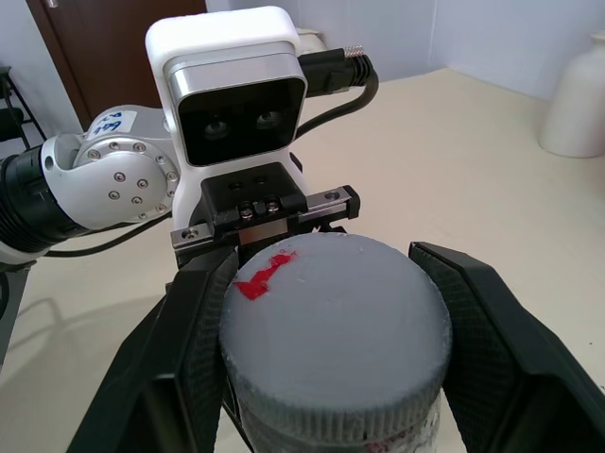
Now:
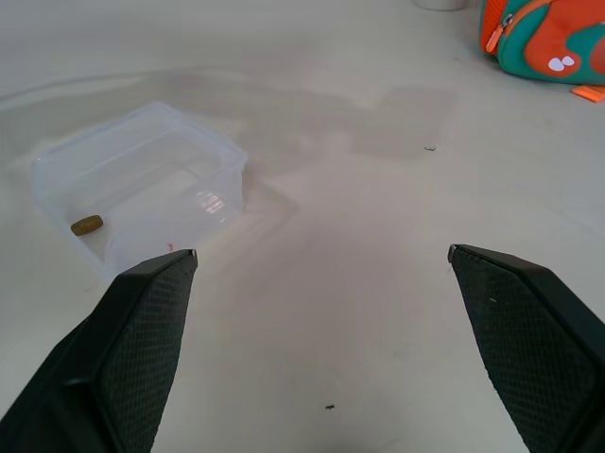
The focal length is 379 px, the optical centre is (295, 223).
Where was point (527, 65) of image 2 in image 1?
out of view
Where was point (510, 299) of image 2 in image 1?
on the gripper
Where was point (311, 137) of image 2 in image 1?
hidden
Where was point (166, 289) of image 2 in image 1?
on the gripper
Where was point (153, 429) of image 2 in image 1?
on the gripper
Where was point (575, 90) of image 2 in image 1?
out of view
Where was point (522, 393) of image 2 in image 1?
on the gripper
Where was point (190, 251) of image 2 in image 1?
on the gripper
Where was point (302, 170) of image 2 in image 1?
hidden
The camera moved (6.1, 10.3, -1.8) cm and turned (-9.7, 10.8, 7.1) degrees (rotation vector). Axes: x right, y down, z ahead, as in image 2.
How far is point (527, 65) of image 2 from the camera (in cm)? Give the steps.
In image 1: out of view, so can't triangulate
Estimated depth ≈ 37.4 cm
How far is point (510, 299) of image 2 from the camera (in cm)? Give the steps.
In image 1: it moves with the camera, so can't triangulate
Estimated depth ≈ 7.6 cm
